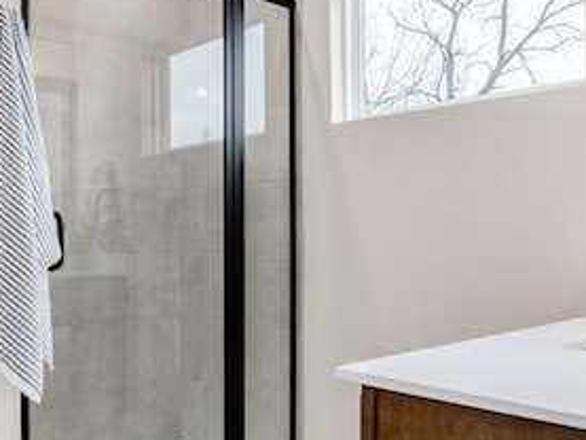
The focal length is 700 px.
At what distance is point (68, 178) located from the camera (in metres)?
2.79

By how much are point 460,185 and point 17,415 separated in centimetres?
160

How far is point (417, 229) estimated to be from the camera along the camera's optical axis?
2.55 meters

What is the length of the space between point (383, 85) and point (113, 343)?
5.20 ft

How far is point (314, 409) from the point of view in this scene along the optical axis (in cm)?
283

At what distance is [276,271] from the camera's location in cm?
291

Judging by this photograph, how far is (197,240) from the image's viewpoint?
9.84 ft

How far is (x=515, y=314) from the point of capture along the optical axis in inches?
91.1

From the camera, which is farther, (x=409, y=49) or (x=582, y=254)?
(x=409, y=49)

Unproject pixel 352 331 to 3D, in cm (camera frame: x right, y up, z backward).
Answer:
(22, -43, -271)

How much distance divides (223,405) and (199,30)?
1.56m

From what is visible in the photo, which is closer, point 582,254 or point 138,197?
point 582,254

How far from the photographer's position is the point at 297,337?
9.49ft

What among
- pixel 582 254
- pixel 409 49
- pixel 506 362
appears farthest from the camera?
pixel 409 49

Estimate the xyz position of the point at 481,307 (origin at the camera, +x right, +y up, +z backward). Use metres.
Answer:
(0.60, -0.29, -2.39)

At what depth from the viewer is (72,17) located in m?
2.86

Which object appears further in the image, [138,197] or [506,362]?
[138,197]

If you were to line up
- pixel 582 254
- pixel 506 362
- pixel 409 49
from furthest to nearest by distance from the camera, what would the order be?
1. pixel 409 49
2. pixel 582 254
3. pixel 506 362

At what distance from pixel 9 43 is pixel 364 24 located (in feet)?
5.03

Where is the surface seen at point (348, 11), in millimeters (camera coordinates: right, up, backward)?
(201, 817, -2876)

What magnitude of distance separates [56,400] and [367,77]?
184cm

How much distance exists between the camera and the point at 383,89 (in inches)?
111

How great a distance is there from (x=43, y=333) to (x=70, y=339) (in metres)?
1.15
